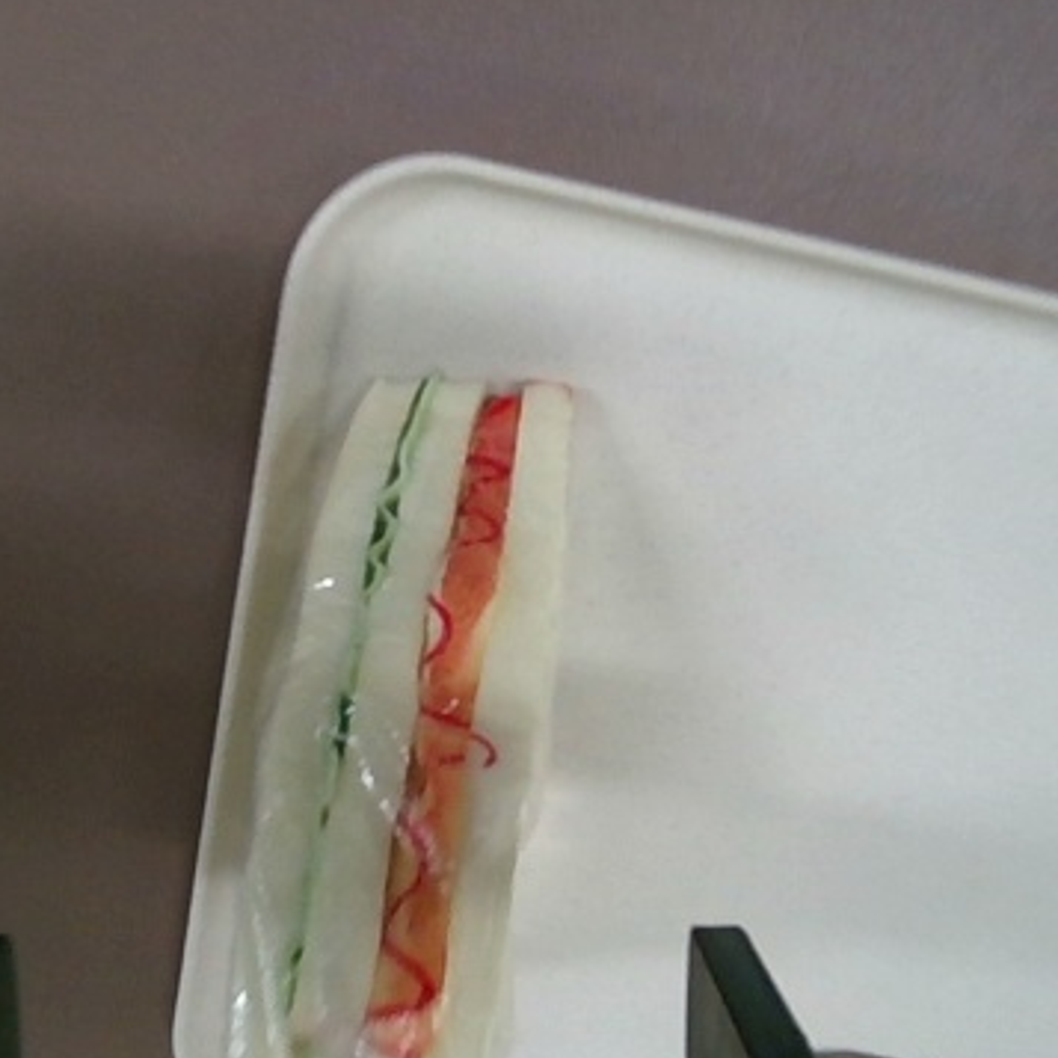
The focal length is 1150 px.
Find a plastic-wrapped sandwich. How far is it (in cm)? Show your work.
Position in the image: (398, 760)
Opposite edges: (257, 752), (537, 785)
Span in the image = sqrt((537 - 257)^2 + (785 - 752)^2) = 282 px
Physical span: about 5.3 cm
Depth = focal length * physical span / span in the image = 1150 * 5.3 / 282 = 21.6 cm
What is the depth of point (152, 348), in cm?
26.6
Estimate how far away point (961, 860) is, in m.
0.283
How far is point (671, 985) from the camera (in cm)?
30.0
